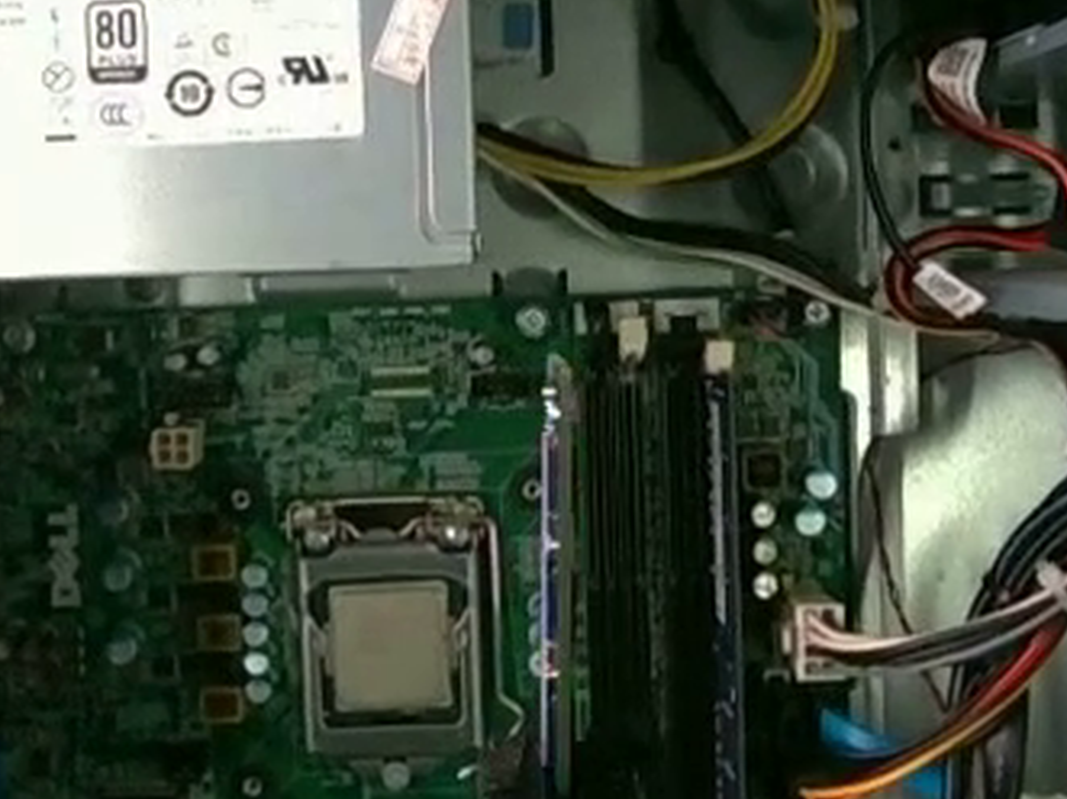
1. Ignore everything else; how wide is the CPU socket near (x=394, y=633)?
approximately 4.6 centimetres
2. Please tell me how long the CPU socket near (x=394, y=633) is.
approximately 6.6 centimetres
3. What's the range from the camera to the motherboard near (x=259, y=616)?
approximately 32.7 centimetres
